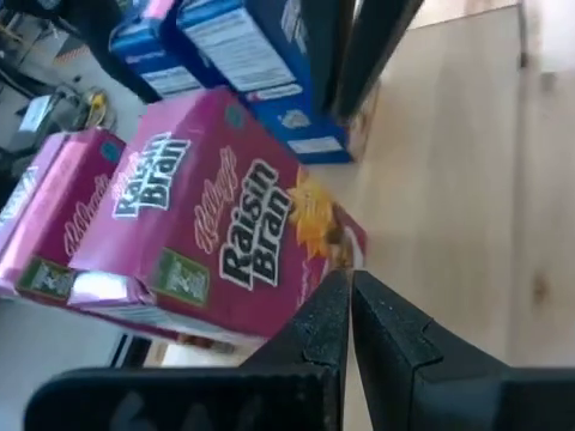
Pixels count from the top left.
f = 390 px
<question>Is point column 433, row 327 further away from the camera than the pink boxes at column 215, row 228?</question>
<answer>no</answer>
<question>I need to know which is nearer the camera, point column 13, row 346 or point column 455, row 285.</question>
<answer>point column 455, row 285</answer>
<question>Find the distance between the pink boxes at column 215, row 228 and point column 410, row 249. I need it in cm. Round it. Say it as you would aloud.</question>
<answer>twelve centimetres</answer>
<question>the depth at point column 177, row 146 (cm)? Round it. Say it as you would aloud.</question>
<answer>twelve centimetres</answer>
<question>Can you tell how far point column 318, row 266 is from the camera (cm)? Round it. Say it as you would aloud.</question>
<answer>seventeen centimetres</answer>
